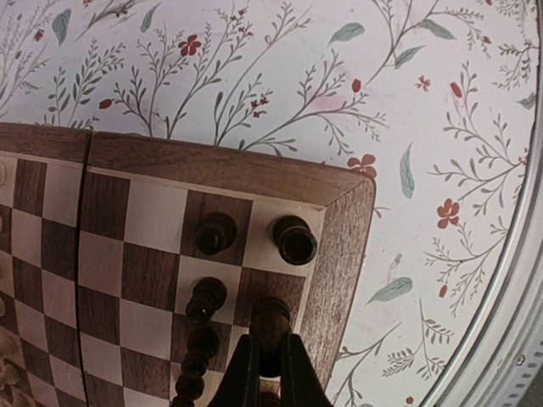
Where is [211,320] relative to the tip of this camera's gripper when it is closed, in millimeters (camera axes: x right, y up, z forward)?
(-28, -7, 37)

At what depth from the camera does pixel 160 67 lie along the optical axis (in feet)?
0.49

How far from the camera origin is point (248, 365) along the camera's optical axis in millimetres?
72

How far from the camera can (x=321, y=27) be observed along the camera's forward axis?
5.87 inches

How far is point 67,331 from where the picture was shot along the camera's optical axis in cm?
13.1

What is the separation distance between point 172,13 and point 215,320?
18.0cm

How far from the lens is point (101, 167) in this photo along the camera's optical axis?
0.13 m

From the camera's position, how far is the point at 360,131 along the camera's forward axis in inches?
5.96

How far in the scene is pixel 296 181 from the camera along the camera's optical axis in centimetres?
12.8

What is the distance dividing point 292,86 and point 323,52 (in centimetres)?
2.9

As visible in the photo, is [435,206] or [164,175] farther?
[435,206]

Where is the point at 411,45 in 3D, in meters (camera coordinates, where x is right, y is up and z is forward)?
(0.089, 0.097, 0.149)

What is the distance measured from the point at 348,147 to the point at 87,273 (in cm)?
15.6

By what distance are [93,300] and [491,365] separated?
283 mm

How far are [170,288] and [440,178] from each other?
0.530 ft

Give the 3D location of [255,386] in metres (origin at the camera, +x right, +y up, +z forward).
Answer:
(-0.004, -0.054, 0.071)

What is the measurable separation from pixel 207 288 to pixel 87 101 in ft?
0.45

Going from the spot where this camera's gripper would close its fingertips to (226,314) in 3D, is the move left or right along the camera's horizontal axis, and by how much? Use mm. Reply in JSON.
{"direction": "left", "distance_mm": 20}

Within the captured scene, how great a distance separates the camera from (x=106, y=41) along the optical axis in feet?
0.49

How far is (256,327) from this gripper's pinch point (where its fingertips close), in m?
0.008

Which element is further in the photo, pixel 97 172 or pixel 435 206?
pixel 435 206

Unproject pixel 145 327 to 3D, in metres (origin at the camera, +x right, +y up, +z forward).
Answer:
(-0.064, -0.066, 0.130)

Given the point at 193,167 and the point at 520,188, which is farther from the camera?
the point at 520,188

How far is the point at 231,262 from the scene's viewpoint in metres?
0.13

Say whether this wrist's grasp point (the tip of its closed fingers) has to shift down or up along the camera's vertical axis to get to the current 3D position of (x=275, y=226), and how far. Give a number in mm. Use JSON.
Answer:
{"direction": "up", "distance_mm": 40}
